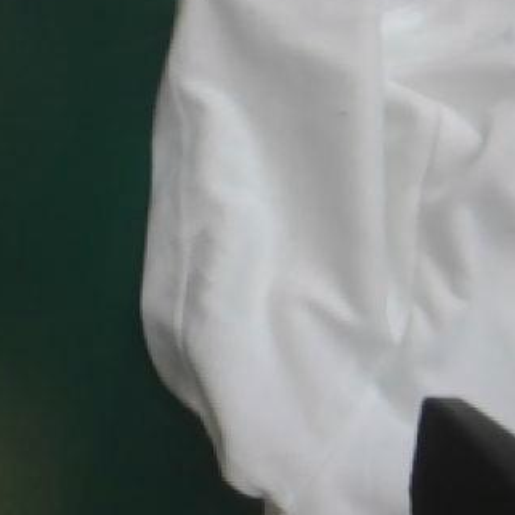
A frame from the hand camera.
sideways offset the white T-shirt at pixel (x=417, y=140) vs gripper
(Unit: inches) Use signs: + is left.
-3.7

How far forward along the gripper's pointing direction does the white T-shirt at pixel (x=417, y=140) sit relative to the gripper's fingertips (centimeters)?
18.4

